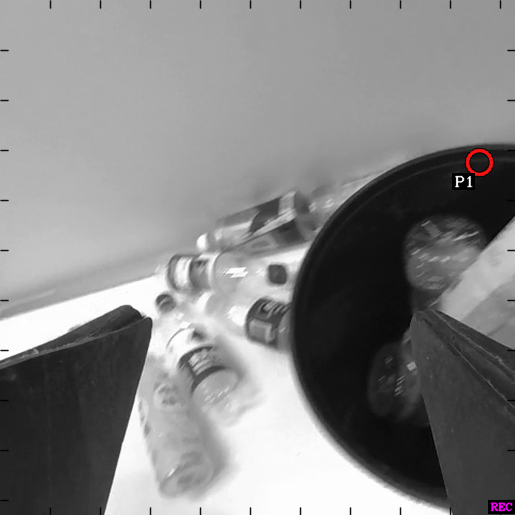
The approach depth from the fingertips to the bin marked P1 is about 18.5 centimeters.
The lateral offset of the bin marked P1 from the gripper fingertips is 14.2 centimeters to the right.
